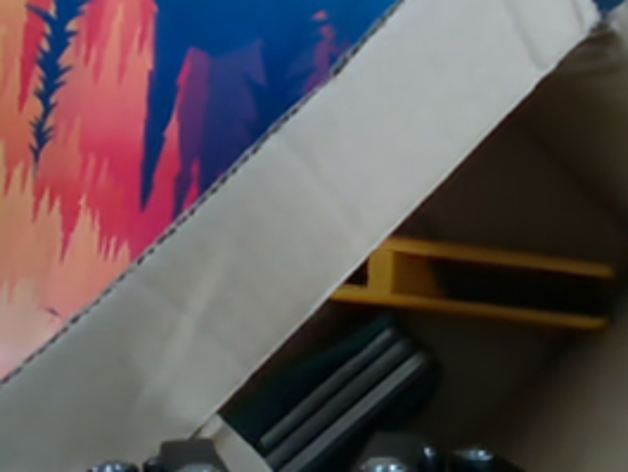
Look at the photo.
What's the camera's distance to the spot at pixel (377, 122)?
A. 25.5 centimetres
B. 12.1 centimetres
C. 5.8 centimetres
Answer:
A
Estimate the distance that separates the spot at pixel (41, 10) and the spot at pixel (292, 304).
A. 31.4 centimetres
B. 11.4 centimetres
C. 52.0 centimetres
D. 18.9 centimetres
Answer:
D
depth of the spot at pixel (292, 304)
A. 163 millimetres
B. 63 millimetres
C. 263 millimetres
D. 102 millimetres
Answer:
C
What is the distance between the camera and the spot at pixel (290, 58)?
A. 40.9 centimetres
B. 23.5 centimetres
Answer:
A
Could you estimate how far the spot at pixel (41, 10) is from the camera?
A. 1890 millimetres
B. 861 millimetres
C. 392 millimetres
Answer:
C
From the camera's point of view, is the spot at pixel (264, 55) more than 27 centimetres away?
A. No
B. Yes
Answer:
B
